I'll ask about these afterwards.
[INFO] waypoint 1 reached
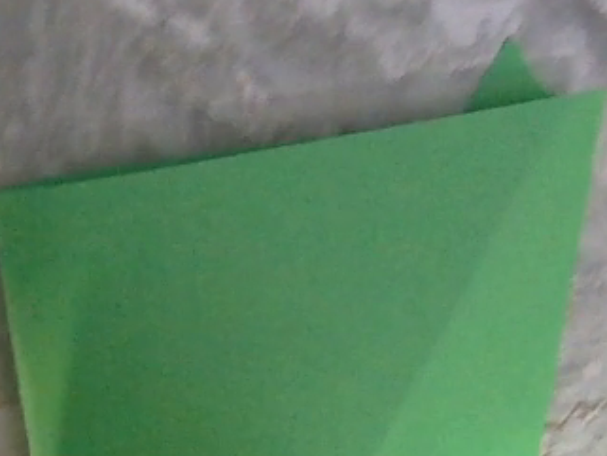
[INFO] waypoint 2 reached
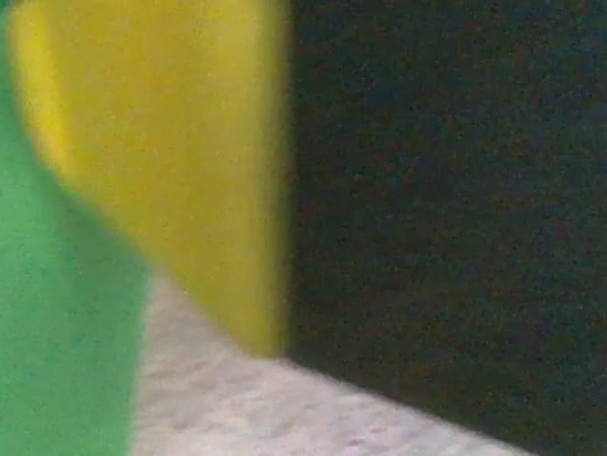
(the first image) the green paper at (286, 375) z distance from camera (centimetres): 8.4
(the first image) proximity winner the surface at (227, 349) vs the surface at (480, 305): surface at (227, 349)
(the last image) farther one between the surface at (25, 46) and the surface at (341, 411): surface at (341, 411)
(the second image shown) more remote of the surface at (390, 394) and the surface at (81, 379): surface at (81, 379)
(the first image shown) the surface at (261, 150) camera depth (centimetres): 7.7
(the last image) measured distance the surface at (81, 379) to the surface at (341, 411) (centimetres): 5.6
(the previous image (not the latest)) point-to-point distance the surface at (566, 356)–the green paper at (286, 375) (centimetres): 8.3
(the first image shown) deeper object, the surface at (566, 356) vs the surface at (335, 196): surface at (566, 356)
